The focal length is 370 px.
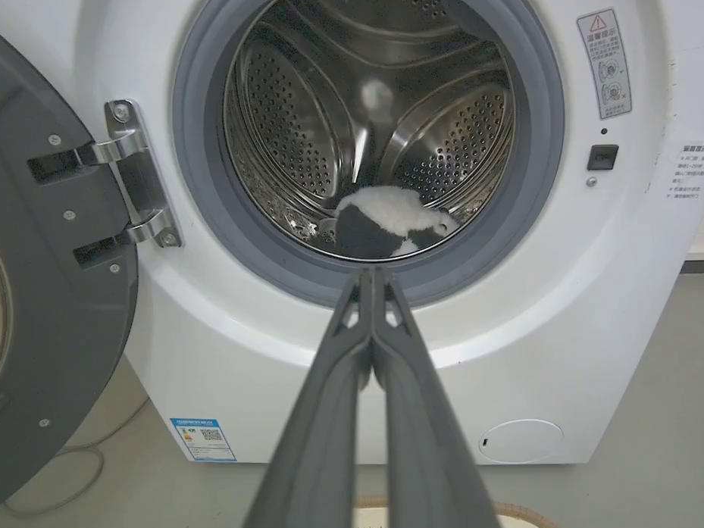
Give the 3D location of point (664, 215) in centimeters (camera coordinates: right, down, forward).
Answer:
(27.8, -4.3, 30.6)

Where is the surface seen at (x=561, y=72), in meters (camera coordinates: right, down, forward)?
(0.165, -0.152, 0.277)

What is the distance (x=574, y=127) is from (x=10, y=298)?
47.3 centimetres

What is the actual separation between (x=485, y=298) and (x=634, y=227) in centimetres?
15.6

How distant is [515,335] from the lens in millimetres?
400

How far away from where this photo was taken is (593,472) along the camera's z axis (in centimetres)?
53.6

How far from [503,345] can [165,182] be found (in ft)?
1.268

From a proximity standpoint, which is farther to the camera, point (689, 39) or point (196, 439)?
point (196, 439)

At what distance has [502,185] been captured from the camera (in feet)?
1.181

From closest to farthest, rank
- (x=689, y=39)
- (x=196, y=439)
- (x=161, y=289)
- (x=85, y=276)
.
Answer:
(x=689, y=39) < (x=85, y=276) < (x=161, y=289) < (x=196, y=439)

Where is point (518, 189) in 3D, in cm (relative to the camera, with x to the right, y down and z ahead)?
(15.5, -7.0, 33.6)

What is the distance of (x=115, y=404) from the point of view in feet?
2.484

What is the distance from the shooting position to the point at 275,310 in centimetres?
43.9

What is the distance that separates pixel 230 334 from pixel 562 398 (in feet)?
1.348

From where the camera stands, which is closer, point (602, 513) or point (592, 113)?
point (592, 113)

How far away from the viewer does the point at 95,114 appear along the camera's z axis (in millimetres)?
324

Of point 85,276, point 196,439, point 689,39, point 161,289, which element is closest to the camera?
point 689,39

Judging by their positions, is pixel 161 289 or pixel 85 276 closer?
pixel 85 276

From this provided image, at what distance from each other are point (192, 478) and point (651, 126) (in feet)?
2.474

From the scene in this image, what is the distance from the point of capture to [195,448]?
22.81 inches

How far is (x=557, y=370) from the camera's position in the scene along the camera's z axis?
0.419 meters

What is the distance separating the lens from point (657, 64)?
253mm

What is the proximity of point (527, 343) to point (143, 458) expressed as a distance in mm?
649
